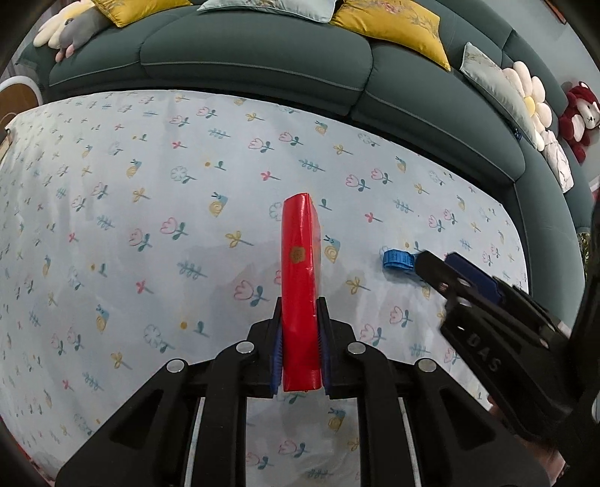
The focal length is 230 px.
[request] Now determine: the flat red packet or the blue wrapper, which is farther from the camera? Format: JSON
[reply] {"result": "blue wrapper"}
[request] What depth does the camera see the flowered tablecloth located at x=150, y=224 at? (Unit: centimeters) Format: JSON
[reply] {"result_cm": 15.5}
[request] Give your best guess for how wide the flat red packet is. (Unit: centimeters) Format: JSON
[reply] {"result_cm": 1.5}
